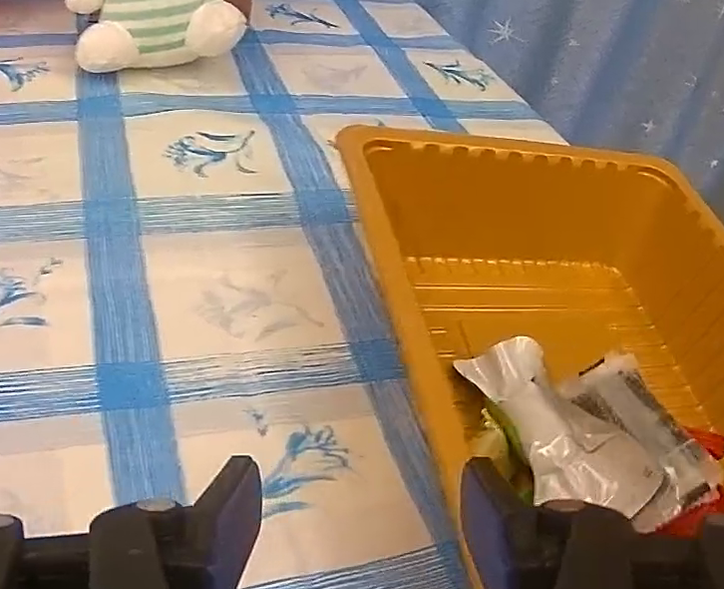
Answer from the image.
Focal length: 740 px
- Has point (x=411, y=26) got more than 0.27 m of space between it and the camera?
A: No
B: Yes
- B: Yes
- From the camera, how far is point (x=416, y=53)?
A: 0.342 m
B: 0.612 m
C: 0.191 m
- B: 0.612 m
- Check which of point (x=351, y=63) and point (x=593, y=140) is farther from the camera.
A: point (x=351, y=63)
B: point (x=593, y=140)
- B: point (x=593, y=140)
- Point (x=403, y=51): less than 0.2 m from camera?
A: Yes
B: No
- B: No
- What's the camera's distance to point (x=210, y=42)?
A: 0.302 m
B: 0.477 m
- B: 0.477 m
